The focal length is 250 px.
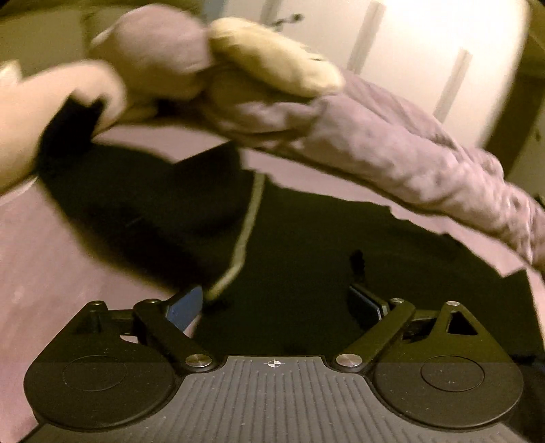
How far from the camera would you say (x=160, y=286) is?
0.19m

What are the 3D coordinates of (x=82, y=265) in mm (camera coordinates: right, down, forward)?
(-170, 36, 178)

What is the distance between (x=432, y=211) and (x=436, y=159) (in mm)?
119

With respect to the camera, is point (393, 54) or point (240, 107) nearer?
point (240, 107)

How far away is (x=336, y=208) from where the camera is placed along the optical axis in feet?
1.15

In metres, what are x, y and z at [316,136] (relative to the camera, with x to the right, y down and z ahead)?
(0.080, -0.165, 0.450)

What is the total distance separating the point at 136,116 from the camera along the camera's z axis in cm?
42.4

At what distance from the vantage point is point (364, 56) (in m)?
1.57

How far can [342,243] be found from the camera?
0.976ft

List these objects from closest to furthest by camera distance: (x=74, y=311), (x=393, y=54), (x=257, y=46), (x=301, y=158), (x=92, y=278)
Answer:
(x=74, y=311) → (x=92, y=278) → (x=257, y=46) → (x=301, y=158) → (x=393, y=54)

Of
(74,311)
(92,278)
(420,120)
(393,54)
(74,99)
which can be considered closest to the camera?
(74,311)

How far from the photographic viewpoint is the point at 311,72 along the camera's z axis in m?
0.42

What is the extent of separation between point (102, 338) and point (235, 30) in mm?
490

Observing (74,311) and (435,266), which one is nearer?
(74,311)

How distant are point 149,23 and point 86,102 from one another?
0.612 ft

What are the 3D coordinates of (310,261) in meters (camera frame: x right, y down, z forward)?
(0.039, 0.037, 0.260)

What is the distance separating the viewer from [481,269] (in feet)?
1.11

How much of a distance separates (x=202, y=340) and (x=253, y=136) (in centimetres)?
38.6

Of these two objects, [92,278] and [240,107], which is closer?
[92,278]

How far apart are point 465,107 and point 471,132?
8.99 inches

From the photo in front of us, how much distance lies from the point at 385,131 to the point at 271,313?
0.45 meters

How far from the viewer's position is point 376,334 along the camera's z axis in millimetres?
74

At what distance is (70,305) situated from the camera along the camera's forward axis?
0.15 metres
